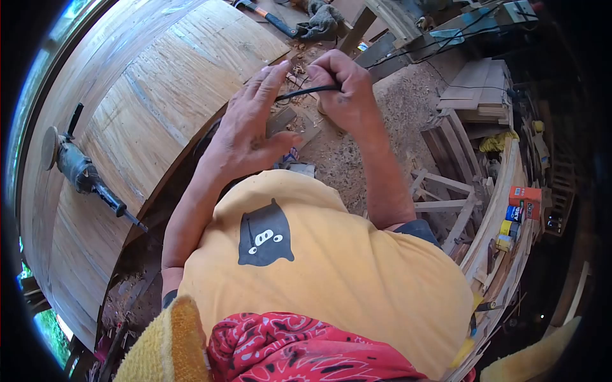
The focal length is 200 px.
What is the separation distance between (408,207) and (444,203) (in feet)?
3.90

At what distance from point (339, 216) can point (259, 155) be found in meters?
0.12

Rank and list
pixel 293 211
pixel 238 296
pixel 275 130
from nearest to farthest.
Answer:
pixel 238 296 < pixel 293 211 < pixel 275 130

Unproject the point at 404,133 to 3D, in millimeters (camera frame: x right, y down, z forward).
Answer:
(872, -528, 1555)

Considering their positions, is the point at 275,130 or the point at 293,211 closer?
the point at 293,211

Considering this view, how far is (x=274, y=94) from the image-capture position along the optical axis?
0.21m

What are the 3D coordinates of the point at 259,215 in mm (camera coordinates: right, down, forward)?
(-67, 34, 271)

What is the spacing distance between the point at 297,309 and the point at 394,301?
0.286ft

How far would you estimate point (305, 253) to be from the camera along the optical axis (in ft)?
0.63

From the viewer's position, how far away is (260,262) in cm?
20.3

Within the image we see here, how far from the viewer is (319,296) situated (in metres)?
0.15

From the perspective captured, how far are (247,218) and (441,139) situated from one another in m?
1.81

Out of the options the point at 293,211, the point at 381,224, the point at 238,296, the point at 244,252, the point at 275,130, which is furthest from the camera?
the point at 275,130

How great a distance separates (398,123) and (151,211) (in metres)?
1.89

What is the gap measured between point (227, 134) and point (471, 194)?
1287 millimetres

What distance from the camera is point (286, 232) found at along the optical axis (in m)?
0.23

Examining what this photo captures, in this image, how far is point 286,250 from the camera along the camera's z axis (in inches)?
7.98

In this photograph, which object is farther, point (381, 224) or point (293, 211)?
point (381, 224)

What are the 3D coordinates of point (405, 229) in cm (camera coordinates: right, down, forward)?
(15.7, 6.0, 28.2)

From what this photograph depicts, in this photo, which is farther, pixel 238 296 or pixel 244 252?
pixel 244 252

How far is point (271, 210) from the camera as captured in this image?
27.0cm

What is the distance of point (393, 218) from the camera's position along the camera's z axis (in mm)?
325

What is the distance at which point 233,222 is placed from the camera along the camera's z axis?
278mm
